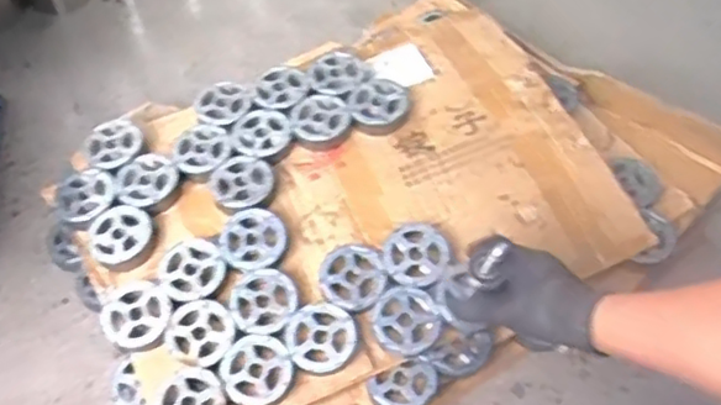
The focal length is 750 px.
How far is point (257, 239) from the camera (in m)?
0.881
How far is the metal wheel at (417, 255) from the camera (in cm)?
88.3
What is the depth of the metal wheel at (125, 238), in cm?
91.6
